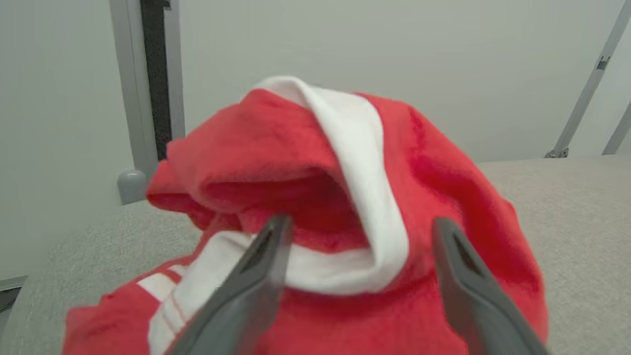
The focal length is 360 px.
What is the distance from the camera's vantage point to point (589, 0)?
776 millimetres

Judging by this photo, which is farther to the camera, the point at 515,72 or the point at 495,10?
the point at 515,72

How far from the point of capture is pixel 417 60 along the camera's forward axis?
67.8cm

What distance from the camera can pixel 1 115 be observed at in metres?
0.47

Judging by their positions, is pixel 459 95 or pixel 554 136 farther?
pixel 554 136

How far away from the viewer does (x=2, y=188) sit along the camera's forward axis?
50.7 cm

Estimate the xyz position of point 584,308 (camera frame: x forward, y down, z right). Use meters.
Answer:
(0.219, 0.091, 0.188)

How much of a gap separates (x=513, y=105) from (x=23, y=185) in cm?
97.1

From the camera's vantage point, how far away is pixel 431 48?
678mm

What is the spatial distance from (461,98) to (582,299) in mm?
623

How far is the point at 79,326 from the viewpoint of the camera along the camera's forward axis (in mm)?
157

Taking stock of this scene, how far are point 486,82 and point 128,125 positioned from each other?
0.70 meters

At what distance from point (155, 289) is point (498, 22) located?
0.79 meters

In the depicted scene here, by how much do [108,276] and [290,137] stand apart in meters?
0.22

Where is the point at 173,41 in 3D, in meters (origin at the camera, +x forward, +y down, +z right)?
(0.512, -0.178, -0.185)

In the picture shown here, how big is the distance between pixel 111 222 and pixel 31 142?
268mm

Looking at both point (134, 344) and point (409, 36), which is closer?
point (134, 344)

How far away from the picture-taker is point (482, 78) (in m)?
0.77

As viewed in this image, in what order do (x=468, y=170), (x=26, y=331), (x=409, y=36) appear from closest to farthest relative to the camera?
1. (x=468, y=170)
2. (x=26, y=331)
3. (x=409, y=36)

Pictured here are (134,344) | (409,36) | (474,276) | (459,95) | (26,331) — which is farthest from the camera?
(459,95)

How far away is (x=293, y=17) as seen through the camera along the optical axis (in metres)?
0.55

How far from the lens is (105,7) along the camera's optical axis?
0.47 meters

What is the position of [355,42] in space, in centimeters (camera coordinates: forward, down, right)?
(61.2, -22.3, 6.6)
